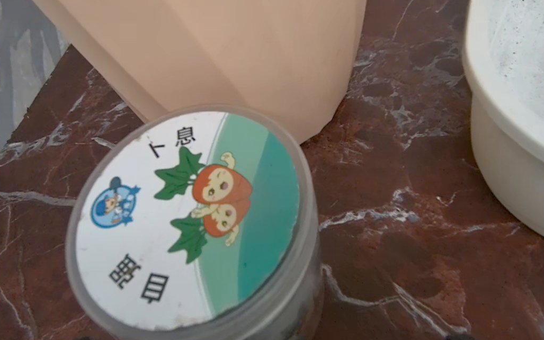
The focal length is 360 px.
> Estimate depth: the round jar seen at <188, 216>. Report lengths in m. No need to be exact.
0.12 m.
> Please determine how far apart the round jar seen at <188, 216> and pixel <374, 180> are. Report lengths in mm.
129 mm.
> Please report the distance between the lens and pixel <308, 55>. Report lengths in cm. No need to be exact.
16 cm.
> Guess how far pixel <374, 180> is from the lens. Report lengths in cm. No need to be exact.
21 cm.
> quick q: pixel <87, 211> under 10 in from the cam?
Yep.
